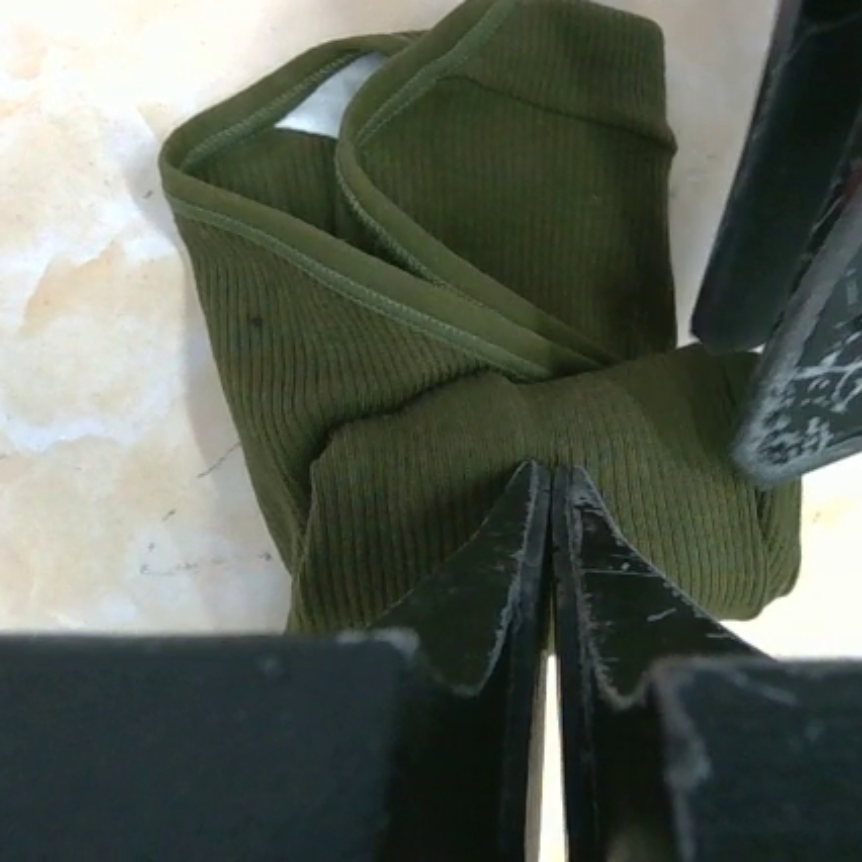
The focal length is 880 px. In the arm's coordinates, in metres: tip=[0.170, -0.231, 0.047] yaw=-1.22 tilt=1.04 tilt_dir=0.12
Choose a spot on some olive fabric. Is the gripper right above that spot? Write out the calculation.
Olive fabric: at (429, 253)
Where the gripper would land: (482, 489)
Error right in the picture ~ -0.018 m
Error up in the picture ~ 0.043 m
Picture right, in the arm's axes = (cos(yaw), sin(yaw)) = (cos(-1.22), sin(-1.22)) = (0.344, -0.939)
Picture up, in the arm's axes = (-sin(yaw), cos(yaw)) = (0.939, 0.344)
Move = error right * picture right + error up * picture up = -0.018 * (0.344, -0.939) + 0.043 * (0.939, 0.344) = (0.034, 0.032) m
New position = tip + move = (0.170, -0.231) + (0.034, 0.032) = (0.204, -0.199) m
Length of the move = sqrt(0.034**2 + 0.032**2) = 0.047 m
Lined up (within 0.02 m)? 0.047 >= 0.02, so no
